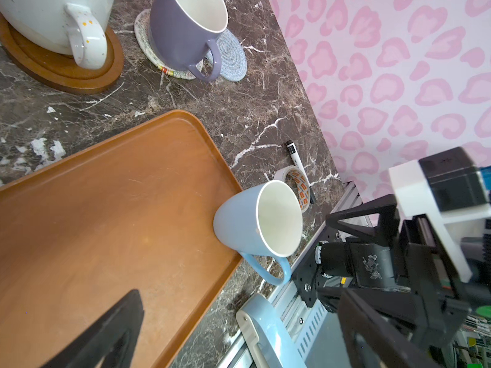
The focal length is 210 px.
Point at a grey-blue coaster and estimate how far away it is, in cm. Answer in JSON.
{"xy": [233, 72], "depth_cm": 39.5}
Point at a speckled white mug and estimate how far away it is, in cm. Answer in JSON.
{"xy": [65, 26], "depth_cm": 18.2}
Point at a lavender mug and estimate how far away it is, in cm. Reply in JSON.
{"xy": [188, 23], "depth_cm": 24.2}
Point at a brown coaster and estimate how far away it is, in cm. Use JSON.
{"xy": [53, 68], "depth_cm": 21.5}
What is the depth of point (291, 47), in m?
0.642
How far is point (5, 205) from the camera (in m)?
0.176
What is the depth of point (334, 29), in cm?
55.5
